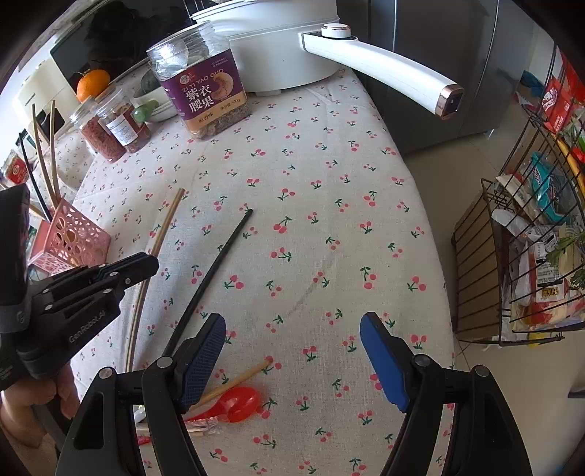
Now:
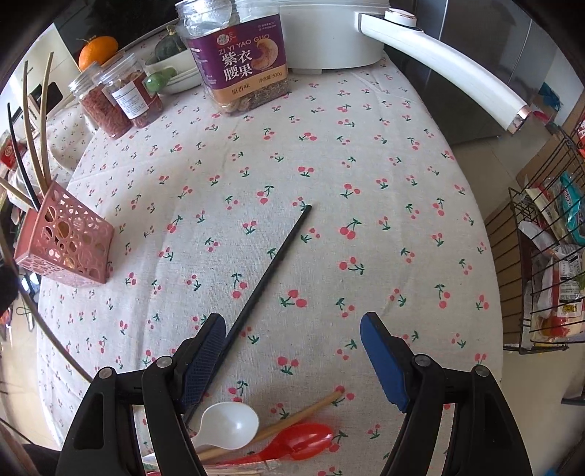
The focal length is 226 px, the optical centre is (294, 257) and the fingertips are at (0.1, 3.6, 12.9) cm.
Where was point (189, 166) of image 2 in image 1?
[168, 184]
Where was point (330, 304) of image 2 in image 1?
[262, 286]
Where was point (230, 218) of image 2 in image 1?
[193, 224]
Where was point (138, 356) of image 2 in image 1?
[124, 335]
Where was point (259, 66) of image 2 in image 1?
[218, 96]
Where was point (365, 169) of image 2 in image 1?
[302, 174]
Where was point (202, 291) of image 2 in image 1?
[170, 280]
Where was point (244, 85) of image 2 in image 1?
[208, 114]
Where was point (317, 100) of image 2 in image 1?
[271, 119]
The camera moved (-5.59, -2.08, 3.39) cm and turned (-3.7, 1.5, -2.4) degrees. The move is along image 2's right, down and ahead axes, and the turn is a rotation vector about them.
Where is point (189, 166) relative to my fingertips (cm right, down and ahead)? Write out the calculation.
Same point in image 1: (168, 184)
Lens distortion: too large to triangulate
Depth by eye ≈ 20.1 cm
Right of the camera ≈ -10.7 cm
Down from the camera ≈ -9.4 cm
From the fingertips = (right, down, depth) - fingertips = (-10.7, -9.4, 20.1) - (0.1, 3.6, 12.9) = (-10.8, -13.0, 7.2) cm
Between the fingers? no
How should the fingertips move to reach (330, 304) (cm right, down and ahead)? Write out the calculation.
Same point in image 1: (262, 286)
Lens distortion: small
Without the rotation = (262, 286) rotated by (3.7, -1.5, 2.4) degrees = (255, 270)
Parallax in x = 255 - 330 = -75 px
Pixels from centre = 255 - 294 = -39 px
Depth = (focal length * move right - pixels from centre * move ahead) / parallax = (226 * (-5.59) - (-39) * 3.39) / (-75) = (-1263.34 - (-132.21)) / (-75) = -1131.13 / (-75) = 15.1 cm
Right of the camera = (x - centre x) * depth / focal length = (330 - 294) * 15.1 / 226 = 2.4 cm
Down from the camera = (y - centre y) * depth / focal length = (304 - 257) * 15.1 / 226 = 3.1 cm
From the fingertips = (right, down, depth) - fingertips = (2.4, 3.1, 15.1) - (0.1, 3.6, 12.9) = (2.3, -0.5, 2.2) cm
Between the fingers? no
